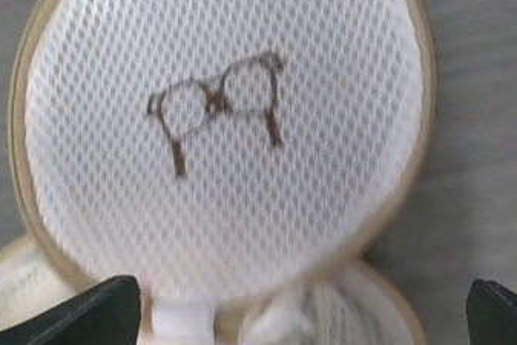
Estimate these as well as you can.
> left or right for the laundry bag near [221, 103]
left
> how far till the fingertips are even with the laundry bag
I need it in inches.
3.9
